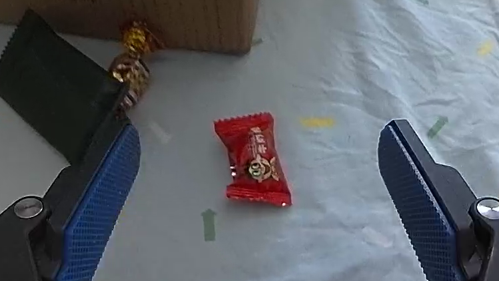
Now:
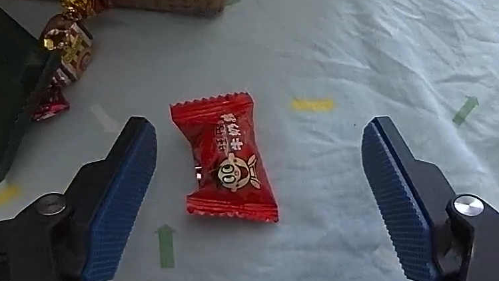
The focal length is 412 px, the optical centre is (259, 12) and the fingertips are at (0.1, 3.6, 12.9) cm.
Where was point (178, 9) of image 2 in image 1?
[215, 49]
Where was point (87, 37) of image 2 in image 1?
[145, 71]
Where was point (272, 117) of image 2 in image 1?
[286, 131]
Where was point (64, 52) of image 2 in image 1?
[130, 82]
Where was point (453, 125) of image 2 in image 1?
[427, 137]
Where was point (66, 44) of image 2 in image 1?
[131, 76]
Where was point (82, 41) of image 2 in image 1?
[142, 74]
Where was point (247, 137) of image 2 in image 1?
[270, 144]
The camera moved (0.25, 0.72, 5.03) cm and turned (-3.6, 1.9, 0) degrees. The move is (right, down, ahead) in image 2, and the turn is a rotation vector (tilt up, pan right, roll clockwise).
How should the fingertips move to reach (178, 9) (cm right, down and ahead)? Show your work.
Same point in image 1: (215, 49)
Lens distortion: small
With the camera's turn undone = (215, 49) rotated by (3.6, -1.9, 0) degrees = (201, 23)
Disparity in x = 201 − 178 = 23 px
Pixels from centre = 201 − 259 = -58 px
Depth = (focal length × move right − pixels from centre × move ahead) / disparity = (412 × 0.25 − (-58) × 5.03) / 23 = (103 − (-291.74)) / 23 = 394.74 / 23 = 17.2 cm
Right of the camera = (x − centre x) × depth / focal length = (178 − 259) × 17.2 / 412 = -3.4 cm
Down from the camera = (y − centre y) × depth / focal length = (9 − 12) × 17.2 / 412 = -0.1 cm
From the fingertips = (right, down, depth) − fingertips = (-3.4, -0.1, 17.2) − (0.1, 3.6, 12.9) = (-3.5, -3.7, 4.3) cm
If I closed now, would that point be between the fingertips? no
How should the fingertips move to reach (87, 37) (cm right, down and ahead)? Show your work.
Same point in image 1: (145, 71)
Lens distortion: too large to triangulate
Depth ≈ 14.7 cm
Right of the camera ≈ -6.5 cm
Down from the camera ≈ 1.0 cm
From the fingertips = (right, down, depth) − fingertips = (-6.5, 1.0, 14.7) − (0.1, 3.6, 12.9) = (-6.6, -2.6, 1.8) cm
If I closed now, would that point be between the fingertips? no
